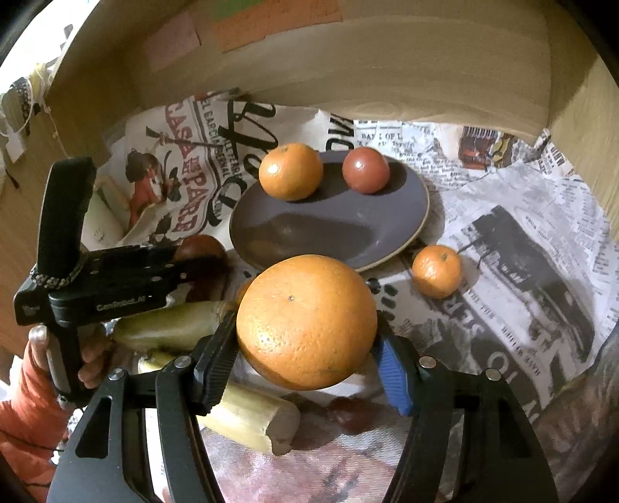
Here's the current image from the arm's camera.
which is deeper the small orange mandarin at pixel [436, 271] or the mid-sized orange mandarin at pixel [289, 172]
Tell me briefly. Farther: the mid-sized orange mandarin
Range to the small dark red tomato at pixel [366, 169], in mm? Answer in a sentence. The small dark red tomato at pixel [366, 169] sits about 208 mm away.
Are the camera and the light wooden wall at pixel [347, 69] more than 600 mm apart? no
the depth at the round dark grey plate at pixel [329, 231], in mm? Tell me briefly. 212 mm, roughly.
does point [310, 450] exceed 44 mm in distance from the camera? yes
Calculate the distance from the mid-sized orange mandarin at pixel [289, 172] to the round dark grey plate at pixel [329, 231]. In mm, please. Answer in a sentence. I'd say 68 mm.
